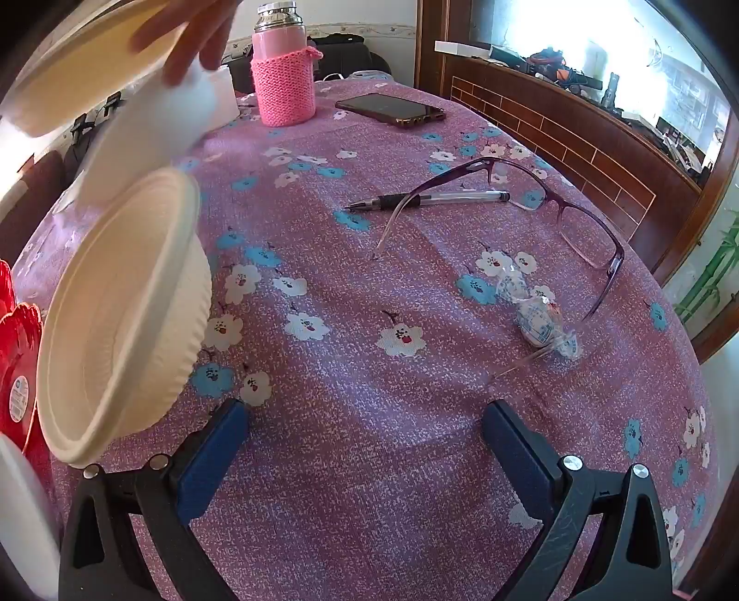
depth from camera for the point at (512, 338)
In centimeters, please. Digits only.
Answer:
13.1
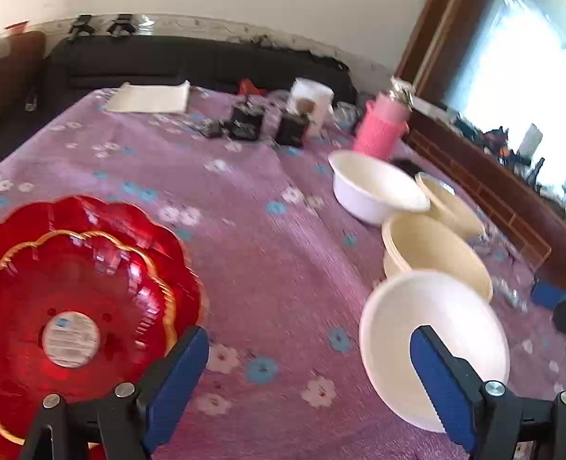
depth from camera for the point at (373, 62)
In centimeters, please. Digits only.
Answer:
170.0
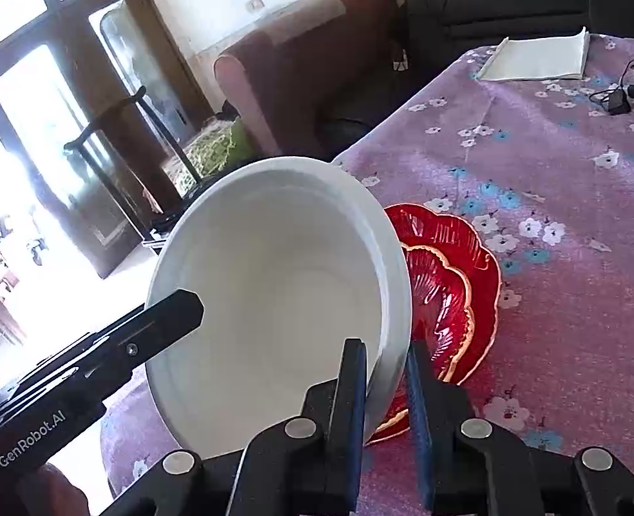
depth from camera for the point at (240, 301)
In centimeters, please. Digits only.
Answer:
18.8
